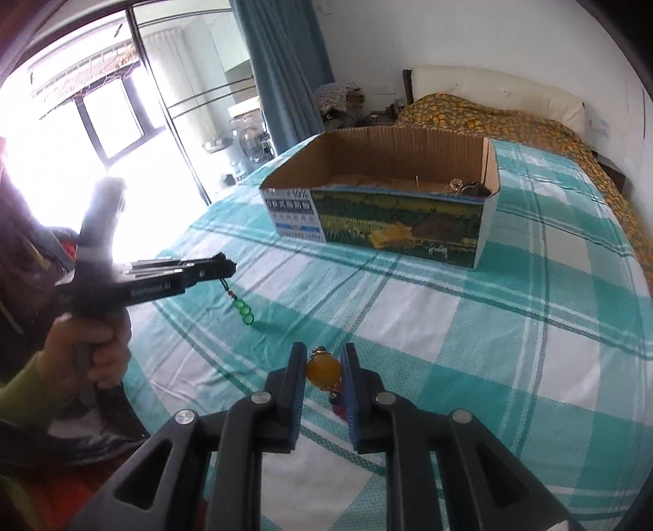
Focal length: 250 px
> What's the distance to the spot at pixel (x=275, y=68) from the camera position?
1.290 m
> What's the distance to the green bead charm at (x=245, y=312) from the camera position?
0.256 m
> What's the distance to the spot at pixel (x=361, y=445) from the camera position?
0.067 m
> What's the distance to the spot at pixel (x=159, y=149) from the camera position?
2.252 m
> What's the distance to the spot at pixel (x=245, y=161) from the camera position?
2.572 m
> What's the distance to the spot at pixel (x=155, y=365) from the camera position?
0.246 m
